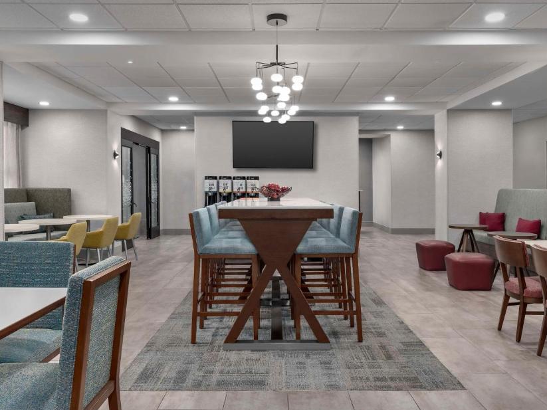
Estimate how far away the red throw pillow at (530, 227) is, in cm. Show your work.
Opposite edges: (517, 223), (541, 229)
Physical size ≈ 37.3 cm
Size in pixels = sqrt((541 - 517)^2 + (229 - 223)^2) = 25 px
Focal length ≈ 520 px
Depth = focal length * physical size / size in pixels = 520 * 37.3 / 25 = 775.8 cm
